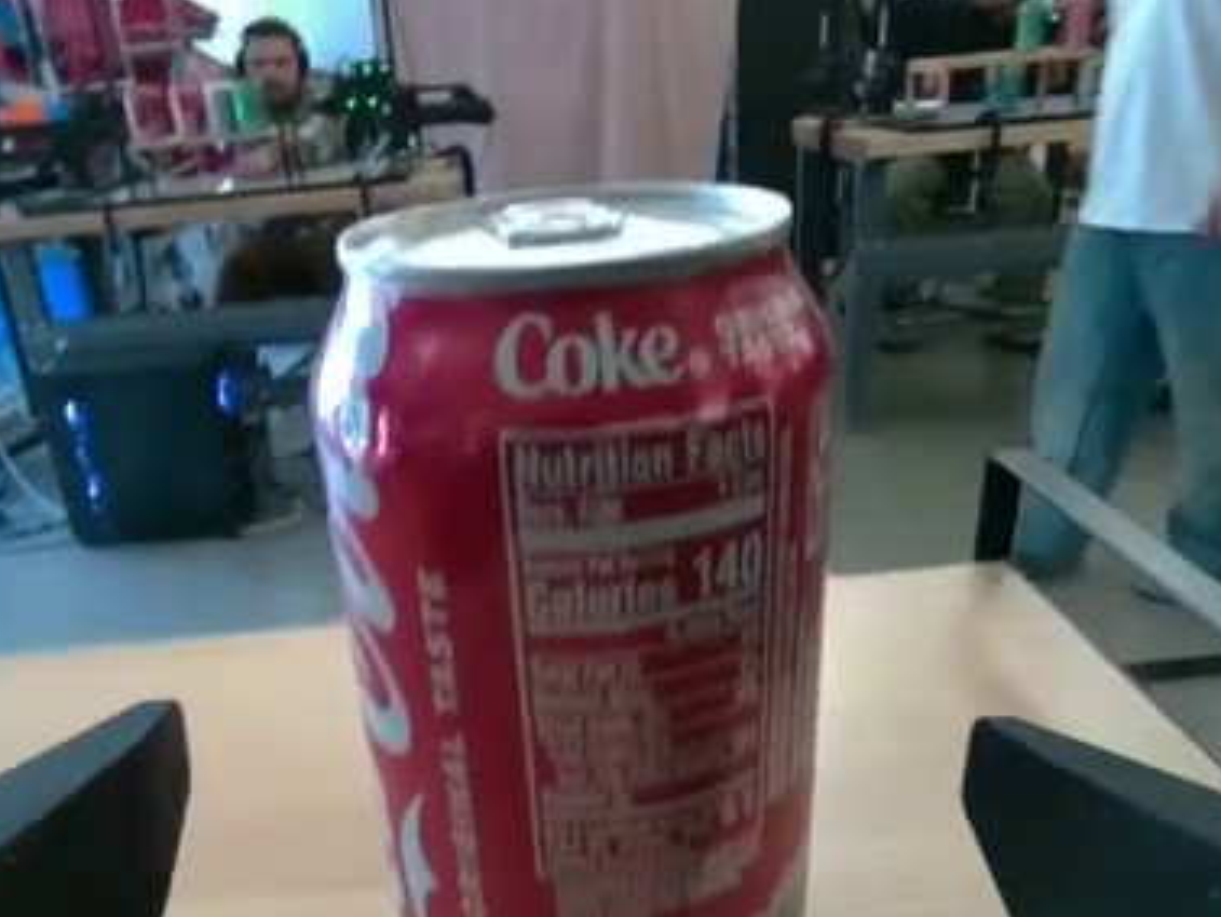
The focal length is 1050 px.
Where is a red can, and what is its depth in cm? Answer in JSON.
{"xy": [571, 396], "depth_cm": 10.6}
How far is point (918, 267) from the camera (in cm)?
292.5
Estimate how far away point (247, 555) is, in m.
2.698
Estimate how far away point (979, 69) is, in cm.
281.5
